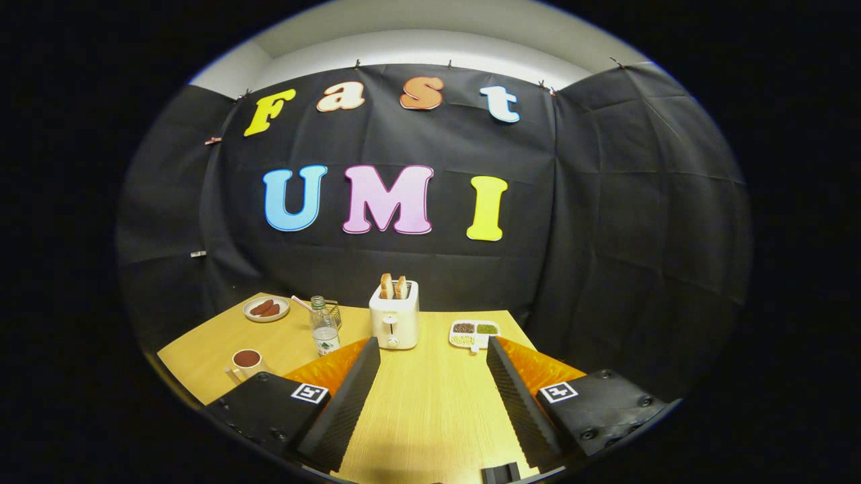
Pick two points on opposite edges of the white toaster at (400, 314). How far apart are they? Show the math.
Physical size ≈ 12.3 cm
Edge pixels: (370, 314), (418, 314)
Size in pixels = 418 − 370 = 48 px
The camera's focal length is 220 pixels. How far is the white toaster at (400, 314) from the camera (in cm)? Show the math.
Depth = focal length × physical size ÷ size in pixels = 220 × 12.3 ÷ 48 = 56.4 cm
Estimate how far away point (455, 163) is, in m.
0.821
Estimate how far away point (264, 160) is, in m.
0.727
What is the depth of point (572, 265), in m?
0.839
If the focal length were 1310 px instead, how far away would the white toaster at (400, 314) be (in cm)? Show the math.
Depth = focal length × physical size ÷ size in pixels = 1310 × 12.3 ÷ 48 = 335.7 cm
